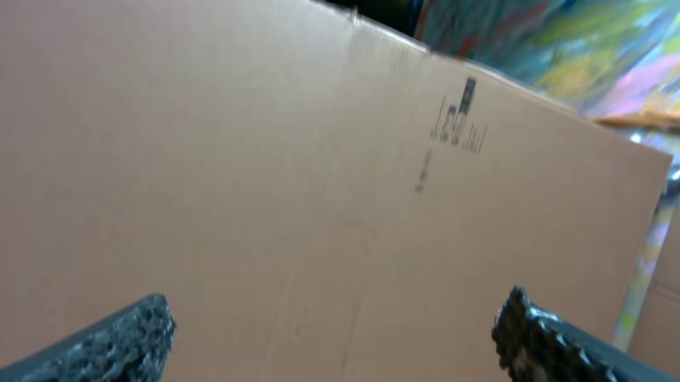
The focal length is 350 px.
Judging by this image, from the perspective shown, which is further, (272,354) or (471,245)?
(471,245)

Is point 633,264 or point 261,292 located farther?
point 633,264

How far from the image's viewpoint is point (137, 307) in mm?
81

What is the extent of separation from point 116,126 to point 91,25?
5.11 inches

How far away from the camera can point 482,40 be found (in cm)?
202.4

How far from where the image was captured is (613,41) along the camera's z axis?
1224mm

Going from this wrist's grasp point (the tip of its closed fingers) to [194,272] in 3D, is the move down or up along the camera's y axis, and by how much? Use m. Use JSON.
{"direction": "down", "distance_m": 0.088}

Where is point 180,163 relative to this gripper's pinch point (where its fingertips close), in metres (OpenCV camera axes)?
(-0.230, -0.073, 0.400)

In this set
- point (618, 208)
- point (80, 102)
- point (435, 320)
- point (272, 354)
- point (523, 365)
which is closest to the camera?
point (523, 365)

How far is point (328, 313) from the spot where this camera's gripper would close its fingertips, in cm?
53.0

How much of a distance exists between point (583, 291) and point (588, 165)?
0.954 ft

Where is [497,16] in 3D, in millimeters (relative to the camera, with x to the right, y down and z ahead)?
(893, -998, 1947)

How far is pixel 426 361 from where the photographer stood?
669 millimetres

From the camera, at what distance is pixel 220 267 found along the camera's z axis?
0.529 meters

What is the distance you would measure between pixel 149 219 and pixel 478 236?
57.3cm

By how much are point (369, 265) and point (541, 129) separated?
43.9 cm

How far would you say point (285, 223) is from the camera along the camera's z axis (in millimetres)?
552

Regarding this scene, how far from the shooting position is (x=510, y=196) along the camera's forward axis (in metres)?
0.682

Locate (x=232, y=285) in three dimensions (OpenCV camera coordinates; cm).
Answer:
(-16.9, 14.7, 53.7)

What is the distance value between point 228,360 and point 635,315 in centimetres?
95.0

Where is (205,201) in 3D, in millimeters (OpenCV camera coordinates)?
(-201, 14, 512)

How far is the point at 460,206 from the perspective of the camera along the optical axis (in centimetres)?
64.9

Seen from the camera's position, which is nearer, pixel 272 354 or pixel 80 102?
pixel 80 102

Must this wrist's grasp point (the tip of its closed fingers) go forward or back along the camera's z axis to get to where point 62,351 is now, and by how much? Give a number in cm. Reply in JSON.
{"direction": "back", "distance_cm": 3.4}

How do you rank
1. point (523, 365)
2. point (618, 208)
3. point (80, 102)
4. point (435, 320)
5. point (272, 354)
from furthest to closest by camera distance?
1. point (618, 208)
2. point (435, 320)
3. point (272, 354)
4. point (80, 102)
5. point (523, 365)

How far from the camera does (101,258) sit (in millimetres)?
475

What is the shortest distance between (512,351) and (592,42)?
164.5 cm
